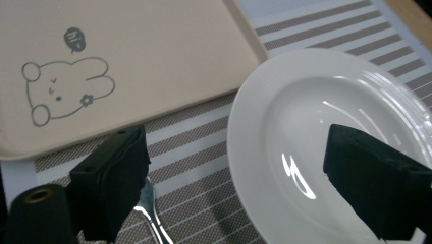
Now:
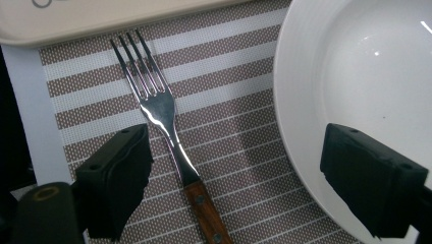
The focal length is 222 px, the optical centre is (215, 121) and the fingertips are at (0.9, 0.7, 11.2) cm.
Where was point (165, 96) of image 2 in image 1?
[145, 184]
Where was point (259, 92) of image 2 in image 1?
[222, 168]
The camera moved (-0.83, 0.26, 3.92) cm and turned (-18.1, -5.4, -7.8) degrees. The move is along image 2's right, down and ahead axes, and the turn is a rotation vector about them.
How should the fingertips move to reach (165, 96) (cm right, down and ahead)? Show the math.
Same point in image 1: (145, 184)
Lens distortion: small
Without the rotation = (145, 184) rotated by (18.1, 5.4, 7.8) degrees = (167, 104)
Parallax in y = 104 - 96 = 8 px, too small to triangulate
Depth ~ 15.5 cm
Right of the camera = (x - centre x) * depth / focal length = (165 - 215) * 15.5 / 222 = -3.5 cm
Down from the camera = (y - centre y) * depth / focal length = (96 - 121) * 15.5 / 222 = -1.7 cm
From the fingertips = (right, down, depth) - fingertips = (-3.5, -1.7, 15.5) - (0.9, 0.7, 11.2) = (-4.4, -2.4, 4.3) cm
If I closed now, would that point be between the fingertips? no
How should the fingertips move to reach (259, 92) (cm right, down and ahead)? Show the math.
Same point in image 1: (222, 168)
Lens distortion: small
Without the rotation = (222, 168) rotated by (18.1, 5.4, 7.8) degrees = (241, 99)
Parallax in x = 241 - 259 = -18 px
Pixels from centre = 241 - 215 = 26 px
Depth = (focal length * move right - pixels from centre * move ahead) / parallax = (222 * (-0.83) - 26 * 3.92) / (-18) = (-184.26 - 101.92) / (-18) = -286.18 / (-18) = 15.9 cm
Right of the camera = (x - centre x) * depth / focal length = (259 - 215) * 15.9 / 222 = 3.2 cm
Down from the camera = (y - centre y) * depth / focal length = (92 - 121) * 15.9 / 222 = -2.1 cm
From the fingertips = (right, down, depth) - fingertips = (3.2, -2.1, 15.9) - (0.9, 0.7, 11.2) = (2.3, -2.8, 4.7) cm
If I closed now, would that point be between the fingertips? no
